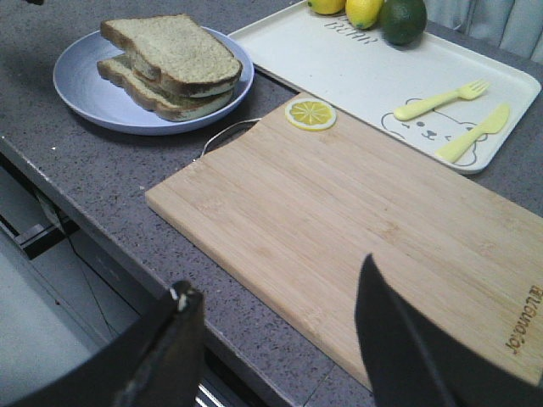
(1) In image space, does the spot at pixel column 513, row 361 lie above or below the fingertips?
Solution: below
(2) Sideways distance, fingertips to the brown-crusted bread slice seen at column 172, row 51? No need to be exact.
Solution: left: 11 cm
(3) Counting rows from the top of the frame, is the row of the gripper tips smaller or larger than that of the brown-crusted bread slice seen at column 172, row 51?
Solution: larger
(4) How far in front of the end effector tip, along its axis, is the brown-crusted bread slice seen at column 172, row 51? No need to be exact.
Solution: ~39 cm
